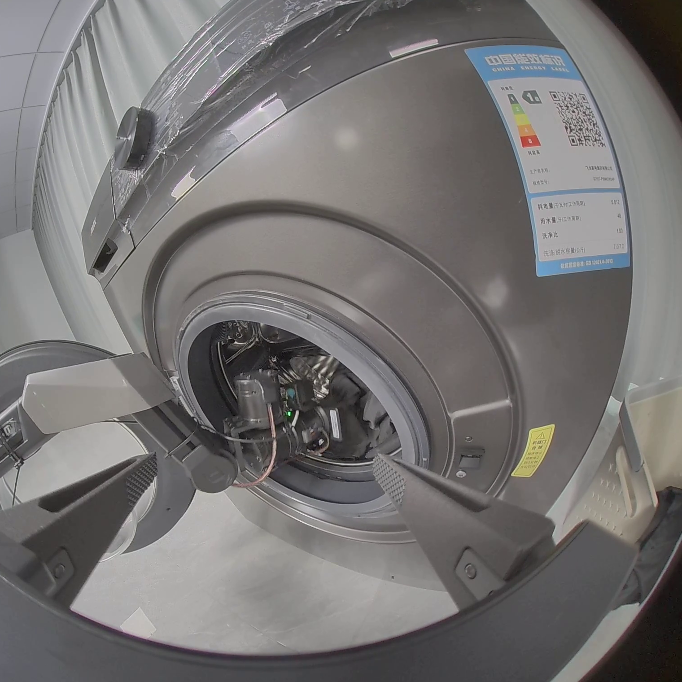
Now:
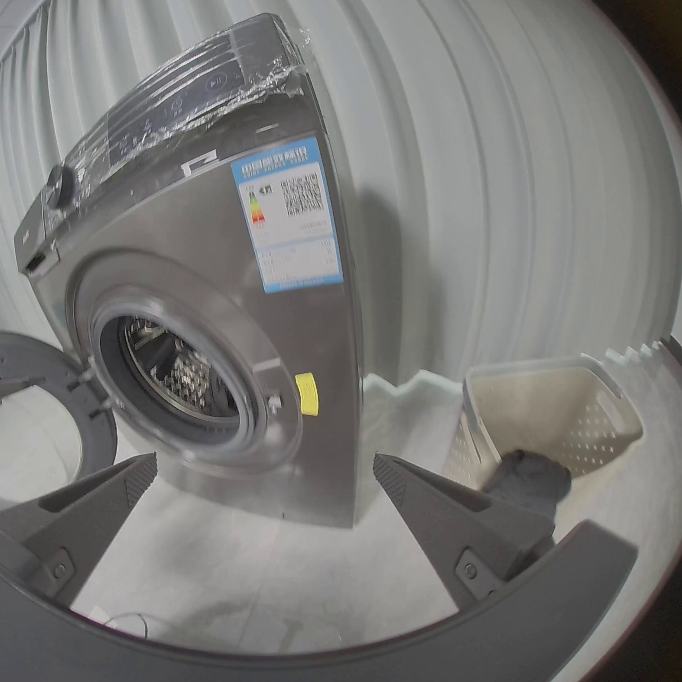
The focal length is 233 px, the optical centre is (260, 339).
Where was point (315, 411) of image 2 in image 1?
[527, 477]
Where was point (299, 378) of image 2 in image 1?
[534, 432]
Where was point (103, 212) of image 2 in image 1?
[206, 152]
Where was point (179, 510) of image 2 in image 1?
[258, 551]
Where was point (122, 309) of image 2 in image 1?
[224, 312]
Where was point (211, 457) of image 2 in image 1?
[324, 514]
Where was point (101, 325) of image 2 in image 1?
[190, 338]
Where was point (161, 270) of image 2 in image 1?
[315, 239]
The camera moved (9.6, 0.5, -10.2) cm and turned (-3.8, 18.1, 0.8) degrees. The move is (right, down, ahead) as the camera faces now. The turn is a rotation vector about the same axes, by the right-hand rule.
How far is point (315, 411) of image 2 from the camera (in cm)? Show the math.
In image 1: (527, 477)
Lens distortion: too large to triangulate
Estimated depth ≈ 25.5 cm
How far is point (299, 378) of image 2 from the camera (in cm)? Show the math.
In image 1: (534, 432)
Lens distortion: too large to triangulate
Estimated depth ≈ 23.9 cm
